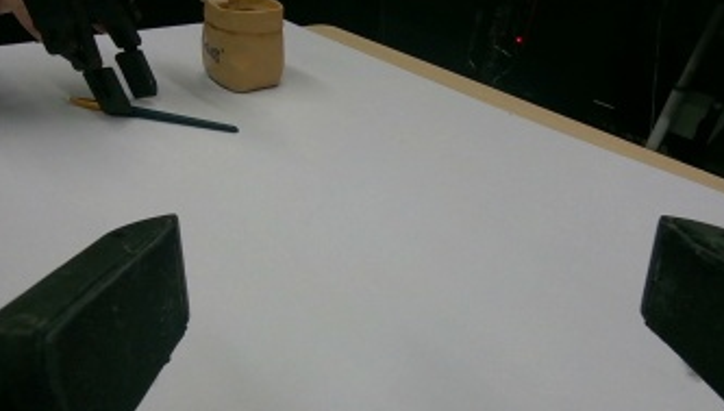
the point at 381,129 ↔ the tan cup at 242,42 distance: 6 in
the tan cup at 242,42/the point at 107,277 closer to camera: The point at 107,277
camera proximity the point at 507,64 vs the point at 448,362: The point at 448,362
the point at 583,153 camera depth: 16 in
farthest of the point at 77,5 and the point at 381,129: The point at 381,129
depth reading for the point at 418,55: 70 in
